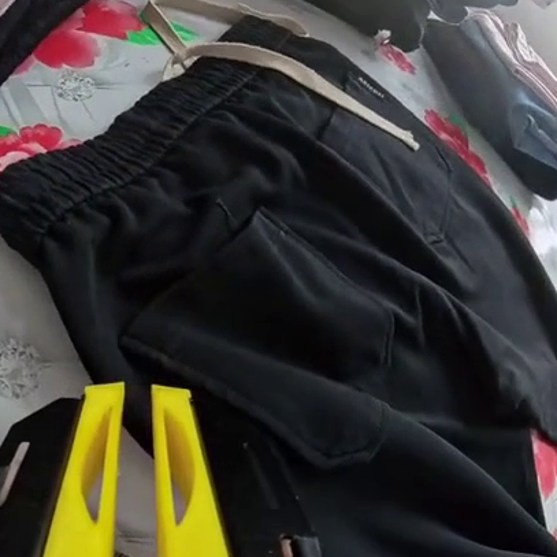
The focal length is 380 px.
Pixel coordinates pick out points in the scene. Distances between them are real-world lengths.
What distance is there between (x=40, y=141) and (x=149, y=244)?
0.122m

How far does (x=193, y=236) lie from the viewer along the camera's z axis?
0.750 feet

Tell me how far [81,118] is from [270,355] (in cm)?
21.9

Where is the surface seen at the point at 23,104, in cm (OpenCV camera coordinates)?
(-17.4, -14.5, 24.0)

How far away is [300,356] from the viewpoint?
0.242 m

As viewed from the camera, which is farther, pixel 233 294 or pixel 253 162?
pixel 253 162

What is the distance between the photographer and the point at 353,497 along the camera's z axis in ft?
0.746

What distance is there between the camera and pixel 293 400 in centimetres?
21.6

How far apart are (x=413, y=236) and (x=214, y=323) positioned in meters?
0.217

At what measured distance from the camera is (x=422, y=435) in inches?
10.46

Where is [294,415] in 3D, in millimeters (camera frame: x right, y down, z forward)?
(12, 75, 211)

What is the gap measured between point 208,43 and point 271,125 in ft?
0.452

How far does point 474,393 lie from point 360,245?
171 mm

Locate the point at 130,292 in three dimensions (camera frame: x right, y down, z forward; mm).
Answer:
(-81, 6, 205)

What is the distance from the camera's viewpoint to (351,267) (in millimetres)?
297

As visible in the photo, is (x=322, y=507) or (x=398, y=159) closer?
(x=322, y=507)

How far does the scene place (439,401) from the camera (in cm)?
30.7

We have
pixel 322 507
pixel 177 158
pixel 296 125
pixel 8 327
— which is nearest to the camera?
pixel 8 327

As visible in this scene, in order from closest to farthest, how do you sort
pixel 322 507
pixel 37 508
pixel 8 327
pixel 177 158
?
pixel 37 508 < pixel 8 327 < pixel 322 507 < pixel 177 158

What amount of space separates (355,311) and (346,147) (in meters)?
0.163

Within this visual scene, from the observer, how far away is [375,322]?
28.4 centimetres

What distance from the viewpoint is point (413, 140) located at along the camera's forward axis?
0.442 metres

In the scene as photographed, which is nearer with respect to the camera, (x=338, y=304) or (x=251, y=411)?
(x=251, y=411)
